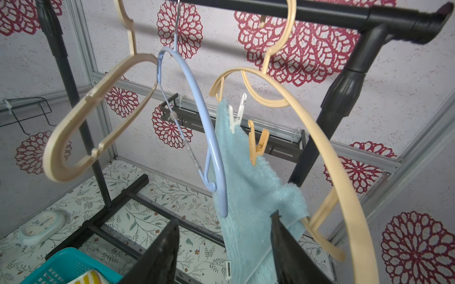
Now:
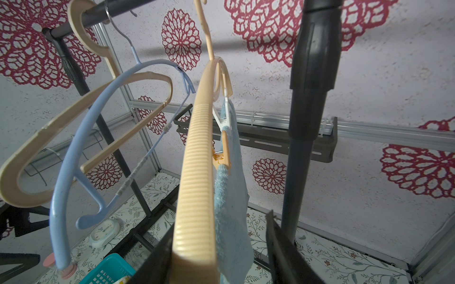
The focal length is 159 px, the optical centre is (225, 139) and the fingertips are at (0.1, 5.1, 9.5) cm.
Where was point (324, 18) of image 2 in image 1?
[357, 77]
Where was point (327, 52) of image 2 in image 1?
[354, 96]
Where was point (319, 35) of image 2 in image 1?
[352, 85]
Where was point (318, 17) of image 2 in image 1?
[354, 75]
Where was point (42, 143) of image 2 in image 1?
[86, 110]
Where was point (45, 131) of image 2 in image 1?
[91, 99]
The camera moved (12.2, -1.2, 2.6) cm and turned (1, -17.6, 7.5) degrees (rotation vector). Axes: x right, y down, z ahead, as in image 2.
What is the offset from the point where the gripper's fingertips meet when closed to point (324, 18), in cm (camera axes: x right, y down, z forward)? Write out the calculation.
Same point in image 1: (357, 77)
Lens distortion: small
Without the rotation = (357, 77) rotated by (-1, 17.6, -7.5) degrees = (455, 29)
Disparity in x = 455 - 324 = 131 px
Pixels from centre = 455 - 225 = 230 px
Depth = (focal length * move right - pixels from centre * move ahead) / disparity = (159 * 12.2 - 230 * 2.6) / 131 = (1939.8 - 598) / 131 = 1341.8 / 131 = 10.2 cm
Right of the camera ~ 6.4 cm
Down from the camera ~ -7.2 cm
Offset = (right, down, depth) - fingertips = (6.4, -7.2, 10.2) - (0.1, 5.1, 9.5) = (6.3, -12.3, 0.7) cm
Would the fingertips close on that exact spot? no
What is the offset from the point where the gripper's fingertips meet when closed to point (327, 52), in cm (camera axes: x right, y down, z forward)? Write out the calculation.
Same point in image 1: (354, 96)
Lens distortion: small
Without the rotation = (354, 96) rotated by (-1, 17.6, -7.5) degrees = (454, 56)
Disparity in x = 454 - 327 = 127 px
Pixels from centre = 454 - 225 = 229 px
Depth = (focal length * move right - pixels from centre * move ahead) / disparity = (159 * 12.2 - 229 * 2.6) / 127 = (1939.8 - 595.4) / 127 = 1344.4 / 127 = 10.6 cm
Right of the camera ~ 6.8 cm
Down from the camera ~ -5.4 cm
Offset = (right, down, depth) - fingertips = (6.8, -5.4, 10.6) - (0.1, 5.1, 9.5) = (6.7, -10.5, 1.1) cm
Would the fingertips close on that exact spot? no
